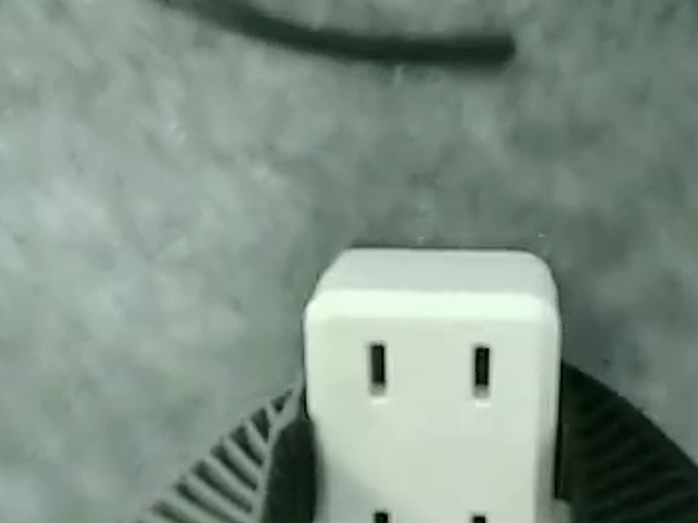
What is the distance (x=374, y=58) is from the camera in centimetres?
10.0

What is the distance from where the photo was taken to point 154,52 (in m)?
0.103

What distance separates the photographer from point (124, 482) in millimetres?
128

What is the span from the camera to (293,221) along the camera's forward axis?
0.111 metres

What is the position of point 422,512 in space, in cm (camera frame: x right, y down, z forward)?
(0.9, 2.9, 10.5)

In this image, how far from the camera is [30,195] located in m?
0.111

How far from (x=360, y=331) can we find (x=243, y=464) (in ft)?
0.062

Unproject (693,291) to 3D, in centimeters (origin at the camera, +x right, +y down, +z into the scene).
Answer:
(4.3, 0.4, 11.0)

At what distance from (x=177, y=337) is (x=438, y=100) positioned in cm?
4.5

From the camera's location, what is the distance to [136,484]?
0.128 m

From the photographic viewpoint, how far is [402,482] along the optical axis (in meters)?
0.104

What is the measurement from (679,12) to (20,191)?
0.260 ft

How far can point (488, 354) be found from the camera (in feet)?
0.319

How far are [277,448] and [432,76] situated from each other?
0.045m

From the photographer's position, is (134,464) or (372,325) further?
(134,464)
